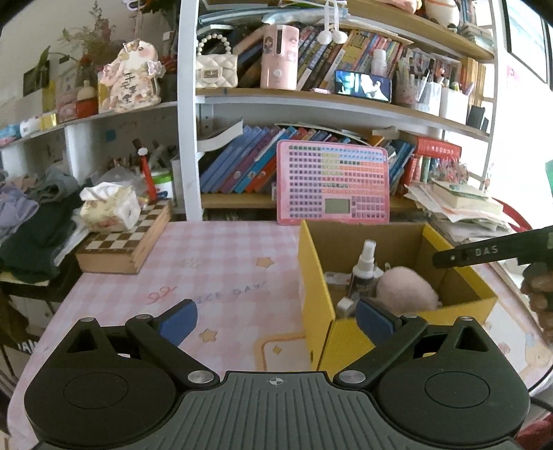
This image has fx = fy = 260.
camera to the wooden chess box at [121, 242] distance pls
Report lengths in inches. Tell me briefly.
Answer: Approximately 18 in.
is the camera less than 6 in away from point [371, 359]
Return a boolean.
Answer: true
depth from camera for the plush at [406, 289]
Report lengths in inches. Tell me briefly.
Answer: Close to 13 in.
Estimate the real-world distance between point [129, 210] and the wooden chess box at [121, 242]. Report lengths in inches. Tell me briefly.
Answer: Approximately 3 in.
What's the camera depth reading for the tissue pack at [111, 207], in inches? Tell me briefly.
Answer: 18 in from the camera.
distance from camera to point [348, 235], in inches? Tell me briefly.
Answer: Point [348, 235] sits about 17 in away.
So how far is the plush at [406, 289] from the tissue pack at [111, 207], in inches? Tell me briefly.
Answer: It comes to 22 in.
